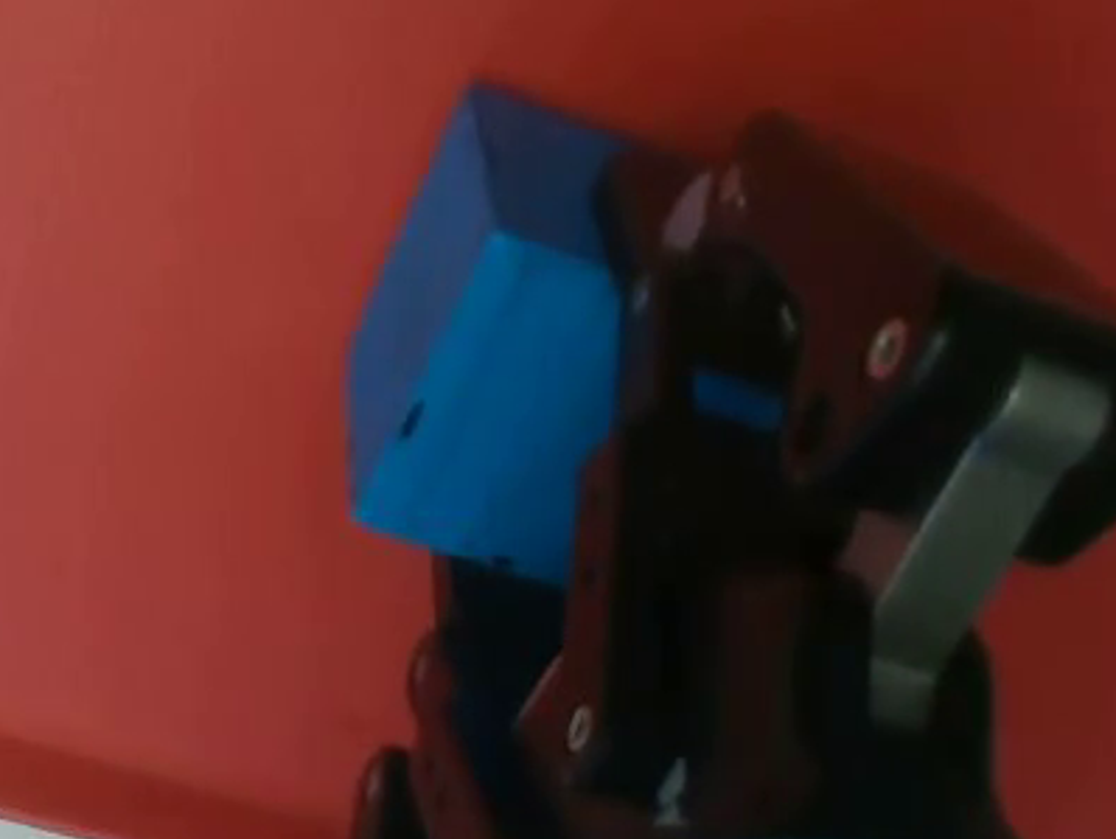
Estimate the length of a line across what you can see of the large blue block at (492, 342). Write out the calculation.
Physical size: about 6.7 cm
Opposite edges: (434, 551), (557, 116)
Size in the image = sqrt((557 - 434)^2 + (551 - 116)^2) = 452 px
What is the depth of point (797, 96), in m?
0.258
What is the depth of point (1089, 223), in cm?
27.1
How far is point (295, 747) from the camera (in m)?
0.343
